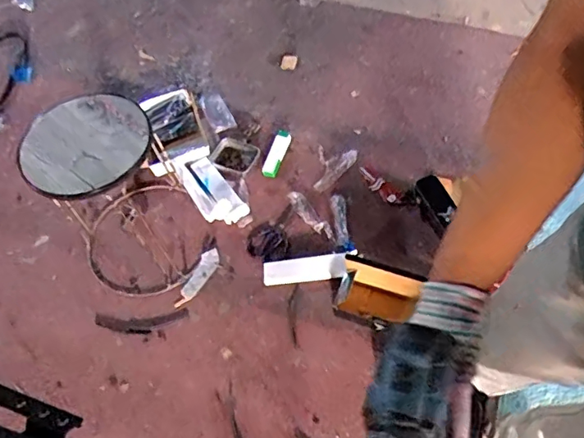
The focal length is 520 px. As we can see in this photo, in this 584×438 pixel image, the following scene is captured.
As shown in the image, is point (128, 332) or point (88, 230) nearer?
point (128, 332)

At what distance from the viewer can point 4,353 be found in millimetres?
1613

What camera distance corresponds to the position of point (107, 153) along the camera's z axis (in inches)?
47.63

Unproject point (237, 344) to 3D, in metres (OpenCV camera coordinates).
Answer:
(-0.142, 0.328, 1.387)

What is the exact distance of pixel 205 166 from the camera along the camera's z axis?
1763 mm

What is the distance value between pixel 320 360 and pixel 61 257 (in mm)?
903

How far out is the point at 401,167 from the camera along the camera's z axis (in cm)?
166.4

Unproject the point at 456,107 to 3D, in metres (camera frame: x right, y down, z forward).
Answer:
(0.565, -0.385, 1.770)

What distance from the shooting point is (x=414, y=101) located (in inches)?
71.90

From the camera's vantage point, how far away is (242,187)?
1675 millimetres

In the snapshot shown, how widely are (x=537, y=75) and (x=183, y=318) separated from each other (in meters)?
1.26

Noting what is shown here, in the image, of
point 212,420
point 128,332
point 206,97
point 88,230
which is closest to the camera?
point 212,420

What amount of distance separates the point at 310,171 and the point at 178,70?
809 mm

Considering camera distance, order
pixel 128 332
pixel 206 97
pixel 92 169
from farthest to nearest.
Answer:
pixel 206 97 > pixel 128 332 > pixel 92 169

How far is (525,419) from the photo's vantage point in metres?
0.99

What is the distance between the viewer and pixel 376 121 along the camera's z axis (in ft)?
5.90

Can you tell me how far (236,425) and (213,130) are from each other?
3.271ft

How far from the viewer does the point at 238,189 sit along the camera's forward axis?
166.8 centimetres

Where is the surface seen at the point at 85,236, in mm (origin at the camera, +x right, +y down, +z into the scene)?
(-621, 53, 1628)

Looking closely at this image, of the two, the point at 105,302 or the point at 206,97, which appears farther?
the point at 206,97

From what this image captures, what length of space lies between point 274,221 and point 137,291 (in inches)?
17.57

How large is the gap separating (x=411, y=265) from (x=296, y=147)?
569 millimetres

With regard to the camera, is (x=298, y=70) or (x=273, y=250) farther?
(x=298, y=70)
